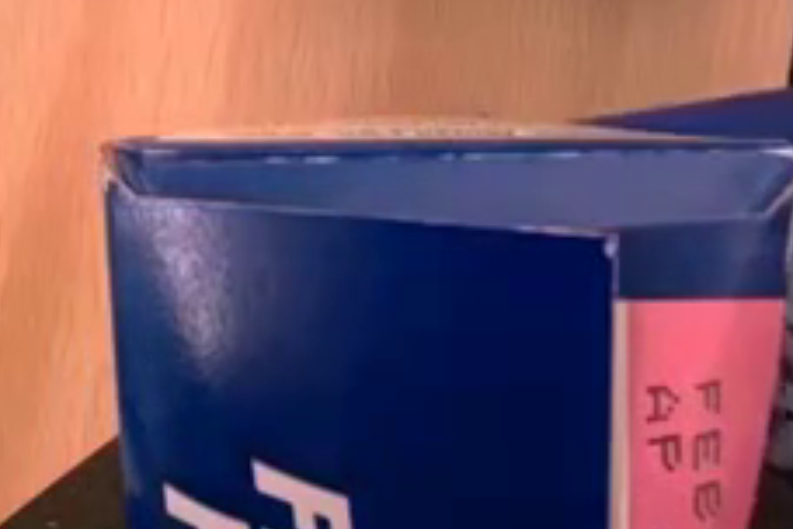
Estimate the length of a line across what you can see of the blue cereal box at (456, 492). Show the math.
Physical size ≈ 3.6 cm
Edge pixels: (130, 492), (753, 492)
Size in the image = 753 − 130 = 623 px
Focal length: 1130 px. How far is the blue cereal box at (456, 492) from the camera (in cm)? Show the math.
Depth = focal length × physical size / size in the image = 1130 × 3.6 / 623 = 6.5 cm
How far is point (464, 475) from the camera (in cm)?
6.2
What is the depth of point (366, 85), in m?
0.201
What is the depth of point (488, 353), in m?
0.061
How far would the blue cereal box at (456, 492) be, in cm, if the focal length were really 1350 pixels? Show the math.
Depth = focal length × physical size / size in the image = 1350 × 3.6 / 623 = 7.8 cm
